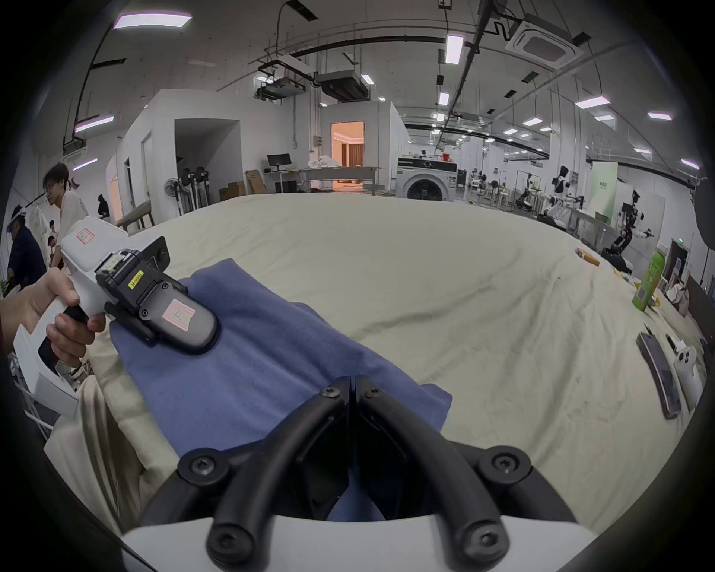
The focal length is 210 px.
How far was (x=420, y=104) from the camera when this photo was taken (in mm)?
5671

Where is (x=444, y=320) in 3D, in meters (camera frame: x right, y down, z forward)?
(0.088, 0.034, 0.201)

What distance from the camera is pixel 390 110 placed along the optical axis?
492.6 cm

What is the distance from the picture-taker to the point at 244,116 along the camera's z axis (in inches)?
147.51

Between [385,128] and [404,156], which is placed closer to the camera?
[404,156]

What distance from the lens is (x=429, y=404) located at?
99 mm

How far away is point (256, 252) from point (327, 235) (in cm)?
14.5

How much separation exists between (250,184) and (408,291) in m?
5.938

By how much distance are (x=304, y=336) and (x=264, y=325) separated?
33mm

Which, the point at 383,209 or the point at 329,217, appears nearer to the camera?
the point at 329,217

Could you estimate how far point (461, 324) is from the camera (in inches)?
7.66

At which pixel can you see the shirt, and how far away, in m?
(270, 360), 0.126 m

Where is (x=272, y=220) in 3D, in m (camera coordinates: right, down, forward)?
(-0.242, -0.187, 0.547)

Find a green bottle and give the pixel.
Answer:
(650, 285)

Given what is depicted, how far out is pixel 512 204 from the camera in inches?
223.19

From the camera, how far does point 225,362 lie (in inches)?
4.85

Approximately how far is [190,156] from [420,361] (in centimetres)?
785.9

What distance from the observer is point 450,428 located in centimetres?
11.0
